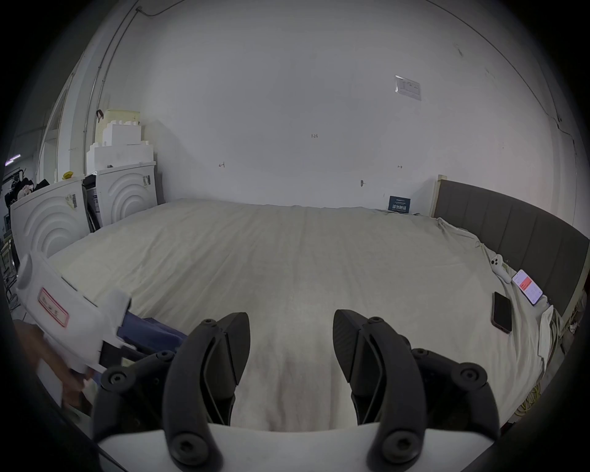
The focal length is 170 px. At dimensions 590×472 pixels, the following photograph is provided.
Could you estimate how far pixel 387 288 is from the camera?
1.158ft

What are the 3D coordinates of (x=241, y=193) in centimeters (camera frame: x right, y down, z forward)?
(-38.0, -30.4, 117.3)

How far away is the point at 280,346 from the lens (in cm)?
22.8

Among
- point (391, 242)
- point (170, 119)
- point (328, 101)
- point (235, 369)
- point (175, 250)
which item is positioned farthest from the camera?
point (170, 119)

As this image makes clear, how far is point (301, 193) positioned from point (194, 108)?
42.41 inches

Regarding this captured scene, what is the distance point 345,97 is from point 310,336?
1.27m

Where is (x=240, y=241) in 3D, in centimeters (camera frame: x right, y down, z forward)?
(-17.5, 1.6, 53.8)

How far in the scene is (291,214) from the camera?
2.819 ft

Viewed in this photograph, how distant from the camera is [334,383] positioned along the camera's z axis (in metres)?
0.17

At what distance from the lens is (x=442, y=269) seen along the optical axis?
40.6 cm

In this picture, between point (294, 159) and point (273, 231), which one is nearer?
point (273, 231)

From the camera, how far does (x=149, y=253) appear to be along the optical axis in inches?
16.44

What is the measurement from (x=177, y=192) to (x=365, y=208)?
1442mm

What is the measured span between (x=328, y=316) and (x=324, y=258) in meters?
0.20

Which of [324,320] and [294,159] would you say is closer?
[324,320]

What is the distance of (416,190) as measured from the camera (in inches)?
41.33

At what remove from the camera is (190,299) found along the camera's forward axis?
0.29m

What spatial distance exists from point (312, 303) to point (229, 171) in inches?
43.76

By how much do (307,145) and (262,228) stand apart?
0.69m

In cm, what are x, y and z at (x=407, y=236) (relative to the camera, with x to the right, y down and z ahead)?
(47.2, -0.1, 63.8)

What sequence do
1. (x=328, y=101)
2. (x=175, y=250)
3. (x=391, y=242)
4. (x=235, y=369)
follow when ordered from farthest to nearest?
1. (x=328, y=101)
2. (x=391, y=242)
3. (x=175, y=250)
4. (x=235, y=369)

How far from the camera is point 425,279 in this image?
1.219 ft

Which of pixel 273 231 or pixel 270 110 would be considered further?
pixel 270 110
